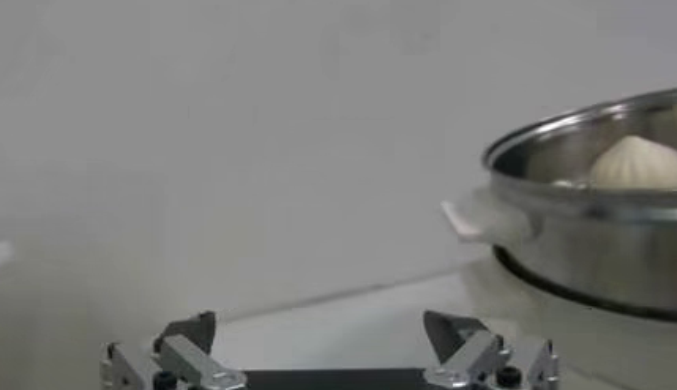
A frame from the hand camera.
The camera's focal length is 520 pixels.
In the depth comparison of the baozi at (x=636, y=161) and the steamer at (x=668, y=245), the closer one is the steamer.
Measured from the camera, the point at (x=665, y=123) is 47.9 cm away.
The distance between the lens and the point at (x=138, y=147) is 68.0 cm.
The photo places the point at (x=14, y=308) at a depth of 72.6 cm.
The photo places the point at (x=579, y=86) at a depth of 69.4 cm.
